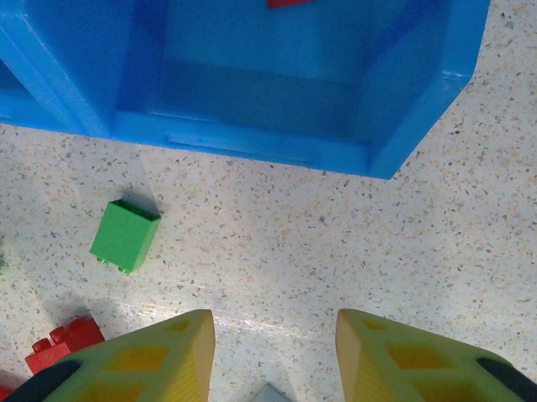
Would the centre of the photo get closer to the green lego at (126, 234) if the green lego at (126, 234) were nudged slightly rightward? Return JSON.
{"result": "yes"}
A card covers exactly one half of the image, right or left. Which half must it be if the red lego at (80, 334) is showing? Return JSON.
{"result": "right"}
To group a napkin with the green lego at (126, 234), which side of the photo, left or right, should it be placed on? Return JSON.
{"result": "left"}
